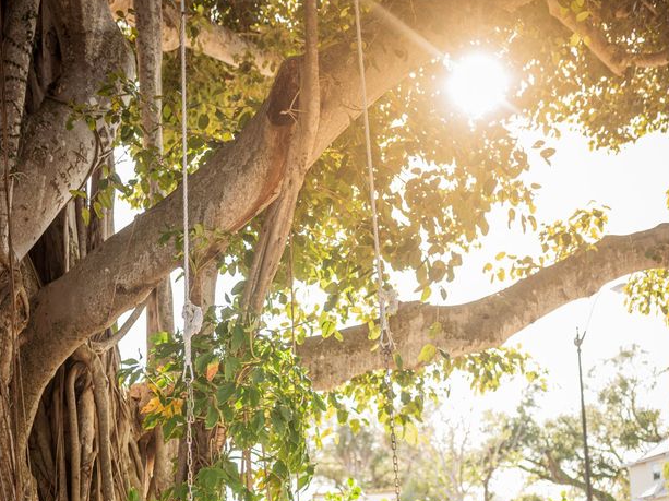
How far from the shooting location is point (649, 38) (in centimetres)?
439

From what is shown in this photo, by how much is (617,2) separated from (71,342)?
9.39ft

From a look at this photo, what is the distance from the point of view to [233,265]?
9.95 ft

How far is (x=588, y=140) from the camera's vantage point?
5.13 metres

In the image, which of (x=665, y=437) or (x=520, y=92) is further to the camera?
(x=665, y=437)

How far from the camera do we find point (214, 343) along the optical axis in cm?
223

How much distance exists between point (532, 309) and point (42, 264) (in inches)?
74.4

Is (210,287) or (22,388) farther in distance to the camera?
(210,287)

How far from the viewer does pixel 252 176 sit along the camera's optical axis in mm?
2437

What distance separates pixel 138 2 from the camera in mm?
3219

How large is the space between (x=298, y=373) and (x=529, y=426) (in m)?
16.6

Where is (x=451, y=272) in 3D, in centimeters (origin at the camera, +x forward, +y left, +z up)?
(278, -36, -7)

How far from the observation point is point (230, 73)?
5.09 m

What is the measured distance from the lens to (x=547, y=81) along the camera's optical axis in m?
4.68

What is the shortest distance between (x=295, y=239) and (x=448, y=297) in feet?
2.17

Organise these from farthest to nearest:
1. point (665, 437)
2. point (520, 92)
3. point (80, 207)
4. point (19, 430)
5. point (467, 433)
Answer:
point (665, 437) > point (467, 433) > point (520, 92) > point (80, 207) > point (19, 430)

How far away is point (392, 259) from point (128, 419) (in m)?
1.07

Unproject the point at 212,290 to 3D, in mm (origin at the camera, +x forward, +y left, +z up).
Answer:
(3625, 497, -164)

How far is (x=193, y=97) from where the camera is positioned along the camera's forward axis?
464cm

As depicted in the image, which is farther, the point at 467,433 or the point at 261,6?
the point at 467,433

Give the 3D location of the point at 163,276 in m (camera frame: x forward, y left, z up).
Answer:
(2.49, 0.48, -0.07)

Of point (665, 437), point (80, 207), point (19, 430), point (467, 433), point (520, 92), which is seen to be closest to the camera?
point (19, 430)

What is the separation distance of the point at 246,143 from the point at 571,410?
1685cm
